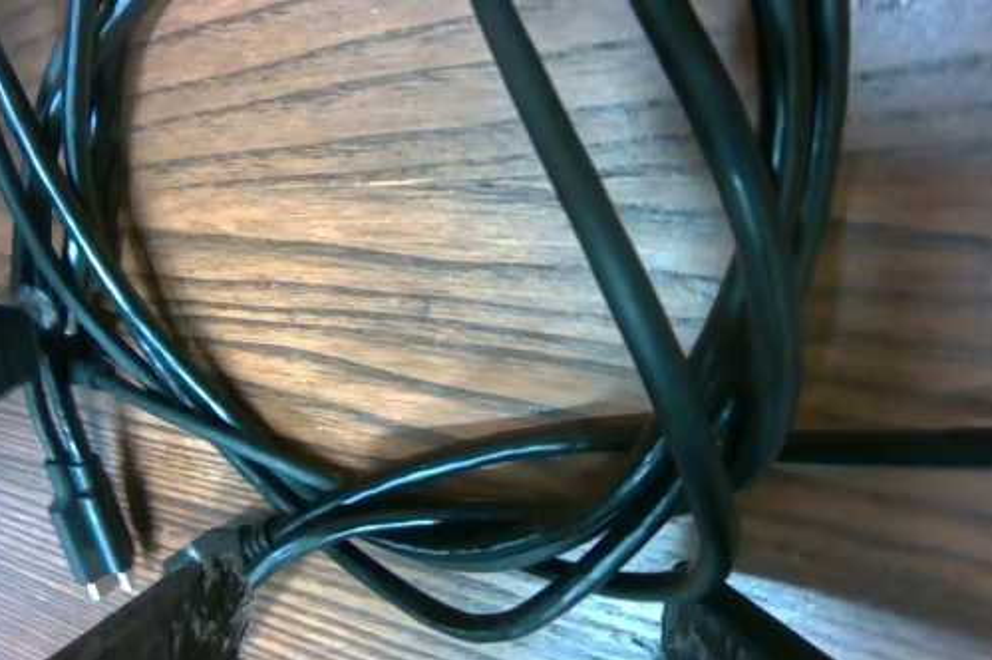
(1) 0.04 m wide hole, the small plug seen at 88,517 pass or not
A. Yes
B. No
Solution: A
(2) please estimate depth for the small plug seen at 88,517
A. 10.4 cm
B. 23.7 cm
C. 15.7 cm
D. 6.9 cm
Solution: C
